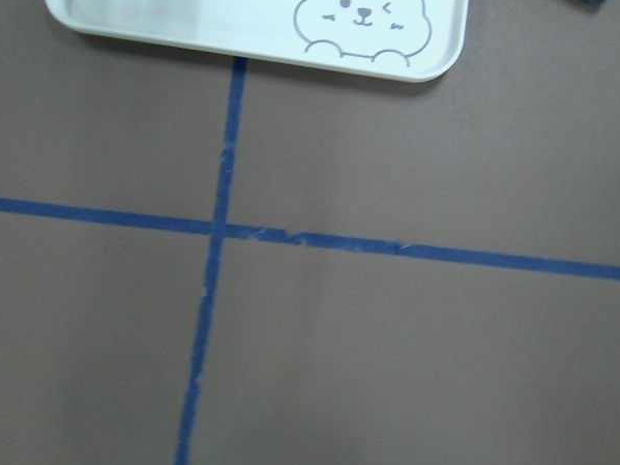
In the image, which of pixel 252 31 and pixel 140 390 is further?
pixel 252 31

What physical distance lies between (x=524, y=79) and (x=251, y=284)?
0.254m

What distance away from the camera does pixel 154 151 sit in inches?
13.82

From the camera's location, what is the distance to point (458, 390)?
33.0cm

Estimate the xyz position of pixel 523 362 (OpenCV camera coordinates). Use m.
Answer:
(0.149, 0.091, 0.332)

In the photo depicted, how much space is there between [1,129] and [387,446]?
0.357 m

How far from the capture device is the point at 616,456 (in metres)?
0.324

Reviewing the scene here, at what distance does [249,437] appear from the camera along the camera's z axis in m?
0.328

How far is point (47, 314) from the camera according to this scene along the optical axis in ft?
1.110

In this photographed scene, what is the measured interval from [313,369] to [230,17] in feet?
0.872

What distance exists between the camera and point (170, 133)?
35.2cm

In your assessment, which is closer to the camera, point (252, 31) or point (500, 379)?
point (500, 379)

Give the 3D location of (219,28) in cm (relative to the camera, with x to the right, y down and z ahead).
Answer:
(-6.8, -15.3, 35.9)

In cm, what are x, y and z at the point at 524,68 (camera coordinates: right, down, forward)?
(16.2, -12.4, 35.7)

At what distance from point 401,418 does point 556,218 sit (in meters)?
0.181

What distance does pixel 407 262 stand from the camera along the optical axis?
0.341 metres

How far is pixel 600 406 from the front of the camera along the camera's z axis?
32.8cm

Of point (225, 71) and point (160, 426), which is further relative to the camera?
point (225, 71)

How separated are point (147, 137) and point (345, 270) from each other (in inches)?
6.86

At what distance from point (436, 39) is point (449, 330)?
214 mm

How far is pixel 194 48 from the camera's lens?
14.02 inches
